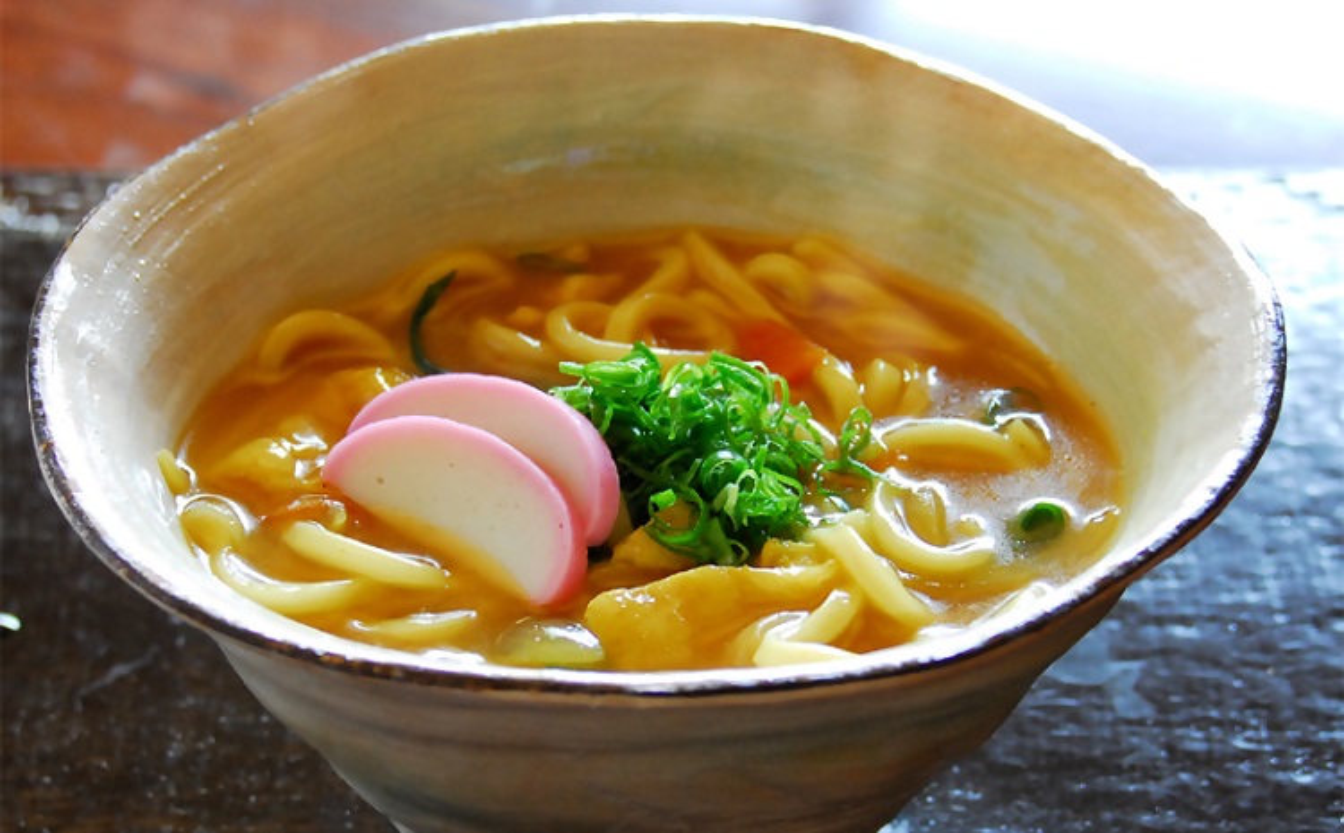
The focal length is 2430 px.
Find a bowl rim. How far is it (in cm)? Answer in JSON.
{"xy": [726, 676], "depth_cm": 35.8}
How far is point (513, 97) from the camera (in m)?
0.518
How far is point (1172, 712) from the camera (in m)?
0.494
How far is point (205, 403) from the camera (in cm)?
47.4
